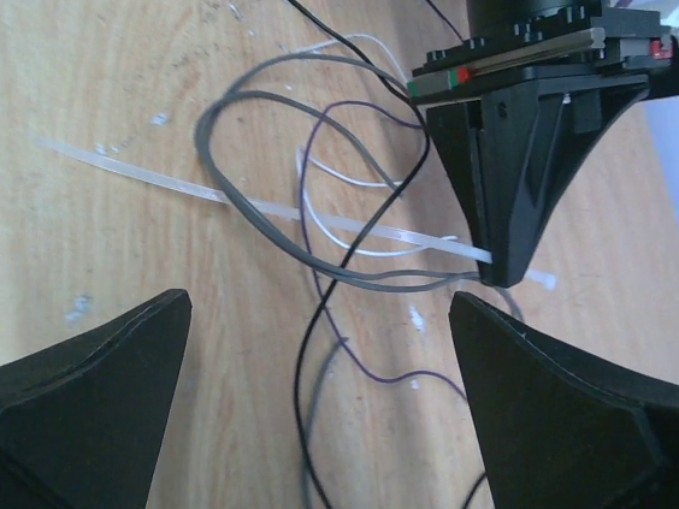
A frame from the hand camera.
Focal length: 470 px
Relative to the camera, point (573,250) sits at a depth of 39.3 centimeters.
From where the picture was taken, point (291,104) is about 24.6 centimeters away.
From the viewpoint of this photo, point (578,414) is 7.8 centimeters away.
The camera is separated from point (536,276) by 35.1 centimeters.
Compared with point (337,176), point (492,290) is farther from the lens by 6.1 centimeters.
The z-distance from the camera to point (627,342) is 41.3 centimeters.
